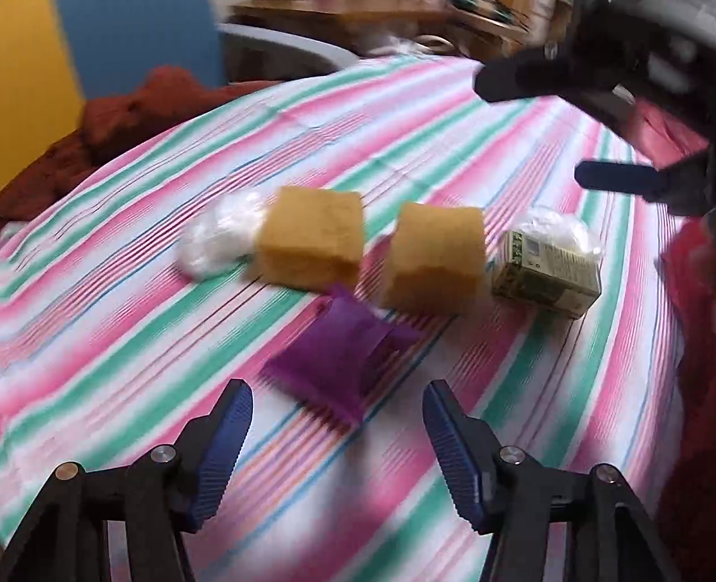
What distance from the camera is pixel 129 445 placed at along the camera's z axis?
0.14m

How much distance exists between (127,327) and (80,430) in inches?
2.91

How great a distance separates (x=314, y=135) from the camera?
31.5 cm

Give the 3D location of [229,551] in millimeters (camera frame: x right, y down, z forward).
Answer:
(-58, 123, 122)

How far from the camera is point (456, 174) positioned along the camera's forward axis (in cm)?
29.7

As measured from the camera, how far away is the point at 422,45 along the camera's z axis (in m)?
0.83

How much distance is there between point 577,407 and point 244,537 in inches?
7.80

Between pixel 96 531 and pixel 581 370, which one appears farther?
pixel 581 370

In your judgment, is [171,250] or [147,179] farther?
[147,179]

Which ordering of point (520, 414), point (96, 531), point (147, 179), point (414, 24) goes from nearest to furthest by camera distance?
point (96, 531), point (520, 414), point (147, 179), point (414, 24)

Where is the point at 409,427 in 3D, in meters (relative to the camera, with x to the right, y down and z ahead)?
(0.027, 0.070, 0.168)

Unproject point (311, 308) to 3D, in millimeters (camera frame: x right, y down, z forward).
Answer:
(-28, 10, 207)

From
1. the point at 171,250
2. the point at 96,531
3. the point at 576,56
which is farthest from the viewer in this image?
the point at 171,250

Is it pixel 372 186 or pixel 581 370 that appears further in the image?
pixel 372 186

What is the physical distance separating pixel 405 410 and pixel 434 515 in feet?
0.19

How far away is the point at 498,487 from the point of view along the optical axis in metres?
0.07

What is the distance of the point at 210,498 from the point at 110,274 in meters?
0.21

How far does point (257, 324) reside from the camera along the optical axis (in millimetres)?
198

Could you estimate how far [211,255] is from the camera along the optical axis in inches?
8.07

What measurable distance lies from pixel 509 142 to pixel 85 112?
2.300 ft

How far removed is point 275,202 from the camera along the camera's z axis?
8.39 inches

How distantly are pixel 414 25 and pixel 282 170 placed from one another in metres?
1.02

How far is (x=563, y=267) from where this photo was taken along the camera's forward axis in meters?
0.20
